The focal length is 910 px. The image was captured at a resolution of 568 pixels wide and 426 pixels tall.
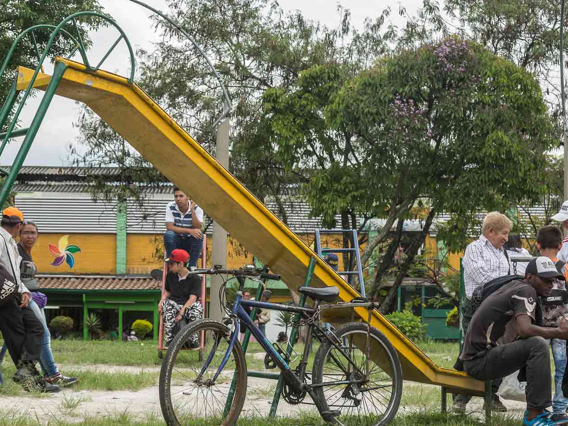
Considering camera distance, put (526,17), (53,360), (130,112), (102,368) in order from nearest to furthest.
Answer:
(130,112)
(53,360)
(102,368)
(526,17)

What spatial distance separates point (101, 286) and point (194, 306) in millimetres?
25728

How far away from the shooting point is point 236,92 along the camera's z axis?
25726 mm

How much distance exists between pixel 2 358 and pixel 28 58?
1311 cm

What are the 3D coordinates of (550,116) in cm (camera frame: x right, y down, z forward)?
(719, -260, 2507)

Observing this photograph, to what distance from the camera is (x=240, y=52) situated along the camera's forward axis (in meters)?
25.9

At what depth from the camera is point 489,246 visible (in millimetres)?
7463

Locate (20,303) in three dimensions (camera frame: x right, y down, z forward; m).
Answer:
(-2.31, 0.79, 7.87)

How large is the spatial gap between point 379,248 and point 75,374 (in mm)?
19471

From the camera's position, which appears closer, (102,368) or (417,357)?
(417,357)

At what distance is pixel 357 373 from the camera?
6.36m

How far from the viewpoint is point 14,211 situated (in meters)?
8.18

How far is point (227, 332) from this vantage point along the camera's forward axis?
572 centimetres

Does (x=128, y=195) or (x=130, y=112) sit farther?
(x=128, y=195)

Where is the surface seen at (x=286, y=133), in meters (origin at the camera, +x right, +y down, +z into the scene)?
(0.06, -2.08, 23.77)

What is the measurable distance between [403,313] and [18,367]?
1511cm

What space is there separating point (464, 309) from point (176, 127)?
3901mm

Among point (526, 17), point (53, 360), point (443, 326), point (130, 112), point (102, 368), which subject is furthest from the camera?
point (443, 326)

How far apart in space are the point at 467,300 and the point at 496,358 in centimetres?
184

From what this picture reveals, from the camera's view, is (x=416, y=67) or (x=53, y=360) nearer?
(x=53, y=360)

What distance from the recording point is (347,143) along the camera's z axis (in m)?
23.8

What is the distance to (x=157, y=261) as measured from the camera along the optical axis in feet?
115

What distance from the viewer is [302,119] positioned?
79.2 feet
